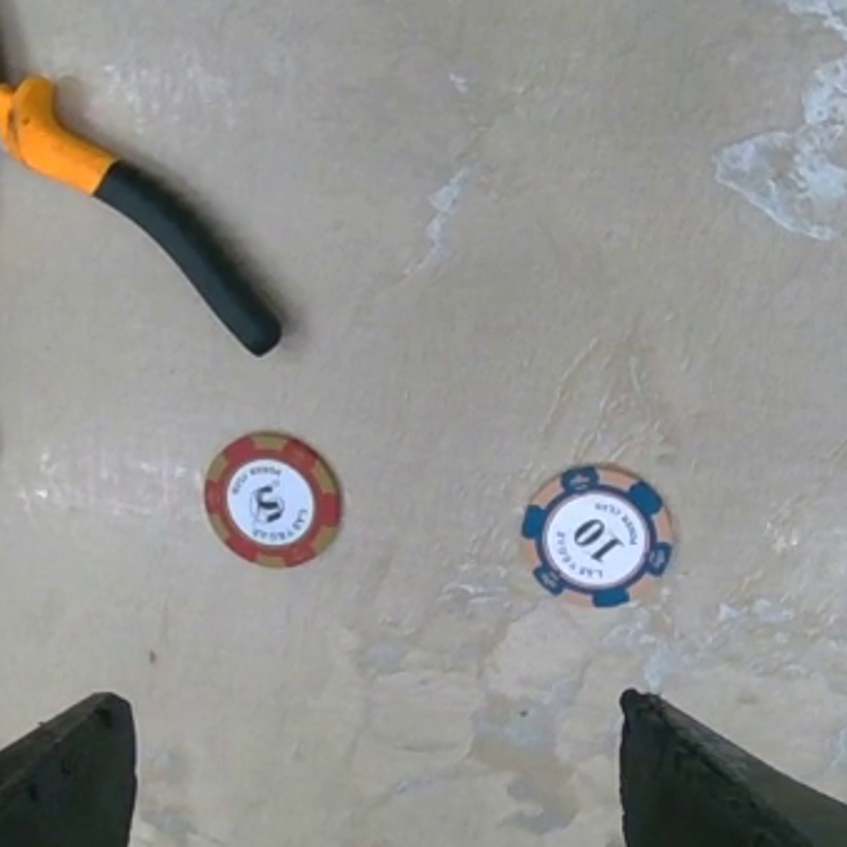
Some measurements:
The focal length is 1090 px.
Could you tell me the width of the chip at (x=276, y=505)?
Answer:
0.040 metres
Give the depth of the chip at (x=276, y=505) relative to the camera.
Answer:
0.310 metres
